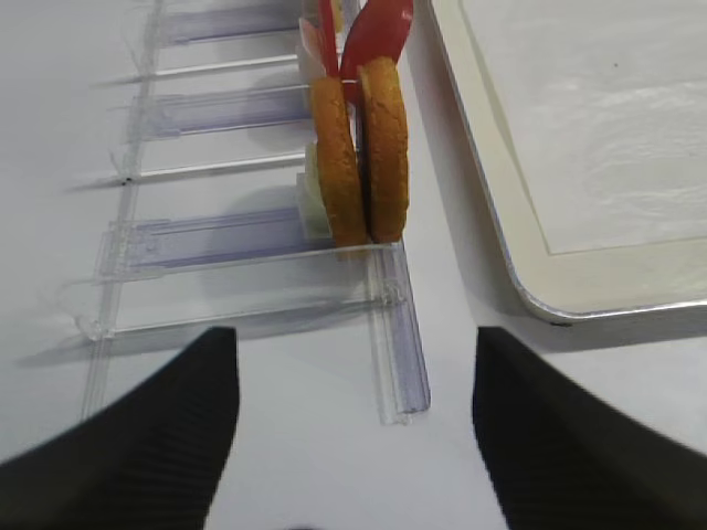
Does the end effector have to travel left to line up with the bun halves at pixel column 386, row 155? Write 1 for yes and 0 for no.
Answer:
0
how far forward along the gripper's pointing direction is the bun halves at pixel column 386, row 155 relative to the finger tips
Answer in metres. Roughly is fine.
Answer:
Around 0.14 m
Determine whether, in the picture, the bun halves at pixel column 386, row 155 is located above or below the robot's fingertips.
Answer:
Above
